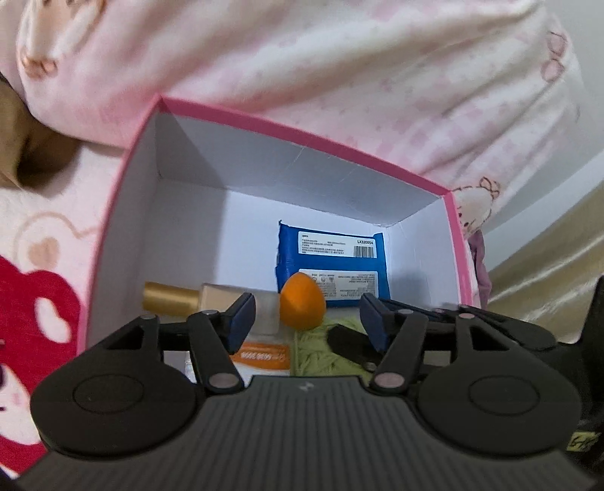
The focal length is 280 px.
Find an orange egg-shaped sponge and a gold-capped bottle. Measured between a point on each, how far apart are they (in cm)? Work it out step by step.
Orange egg-shaped sponge: at (303, 306), depth: about 22.5 cm
Gold-capped bottle: at (177, 298), depth: about 19.7 cm
Difference across the image: about 9.7 cm
Depth difference = 22.5 - 19.7 = 2.8 cm
Distance = sqrt(difference across the image^2 + depth difference^2) = sqrt(9.7^2 + 2.8^2) = 10.1 cm
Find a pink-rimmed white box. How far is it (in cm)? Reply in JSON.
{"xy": [128, 159], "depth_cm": 14.2}
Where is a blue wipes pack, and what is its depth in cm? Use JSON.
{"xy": [334, 261], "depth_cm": 28.4}
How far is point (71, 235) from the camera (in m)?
0.190
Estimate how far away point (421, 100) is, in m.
0.223
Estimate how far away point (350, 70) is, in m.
0.196
